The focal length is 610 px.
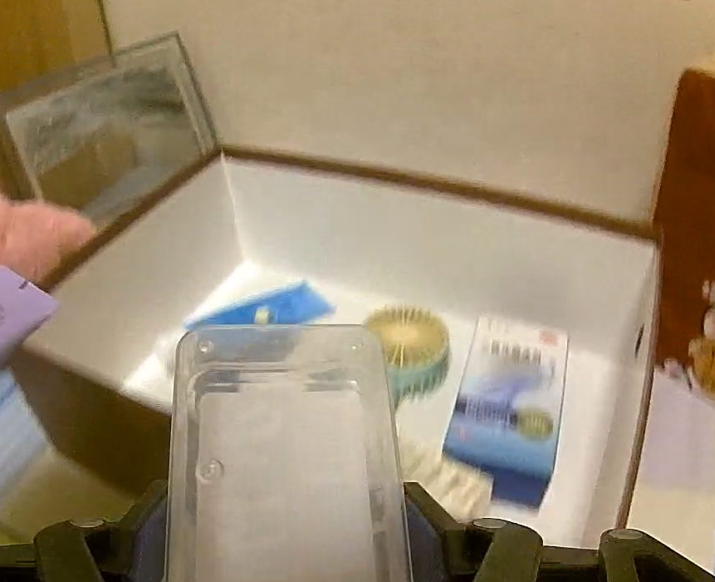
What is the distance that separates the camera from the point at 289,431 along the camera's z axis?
14.3 cm

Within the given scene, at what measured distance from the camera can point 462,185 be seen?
412 mm

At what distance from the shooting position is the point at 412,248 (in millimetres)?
454

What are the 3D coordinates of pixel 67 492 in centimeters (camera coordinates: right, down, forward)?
(-18.8, 13.0, 35.8)

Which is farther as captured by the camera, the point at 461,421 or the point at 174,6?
the point at 174,6

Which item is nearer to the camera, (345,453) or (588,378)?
(345,453)

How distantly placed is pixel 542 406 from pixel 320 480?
0.817 ft

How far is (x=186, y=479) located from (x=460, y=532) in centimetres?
6.6

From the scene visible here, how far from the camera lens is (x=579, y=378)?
421 millimetres

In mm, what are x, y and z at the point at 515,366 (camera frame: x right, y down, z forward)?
(99, 45, 377)

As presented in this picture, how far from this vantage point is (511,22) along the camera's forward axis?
496 millimetres

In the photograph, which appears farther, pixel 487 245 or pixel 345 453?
pixel 487 245

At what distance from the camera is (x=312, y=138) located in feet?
2.091

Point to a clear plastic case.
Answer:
(286, 495)

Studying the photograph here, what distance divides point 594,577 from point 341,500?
2.44 inches

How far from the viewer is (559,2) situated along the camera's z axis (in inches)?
18.49

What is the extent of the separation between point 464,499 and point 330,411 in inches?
7.14

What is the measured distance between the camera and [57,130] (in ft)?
1.745
